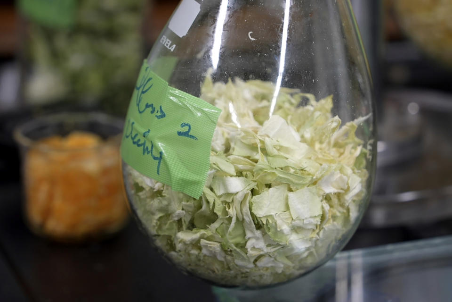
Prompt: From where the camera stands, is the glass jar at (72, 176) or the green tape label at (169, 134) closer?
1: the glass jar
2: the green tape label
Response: 2

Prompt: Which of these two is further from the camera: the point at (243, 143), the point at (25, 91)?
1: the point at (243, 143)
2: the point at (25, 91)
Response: 2

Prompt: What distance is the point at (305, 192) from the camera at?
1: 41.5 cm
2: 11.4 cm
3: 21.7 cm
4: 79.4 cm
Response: 1

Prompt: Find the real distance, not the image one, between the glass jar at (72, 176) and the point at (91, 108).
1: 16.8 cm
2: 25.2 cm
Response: 1

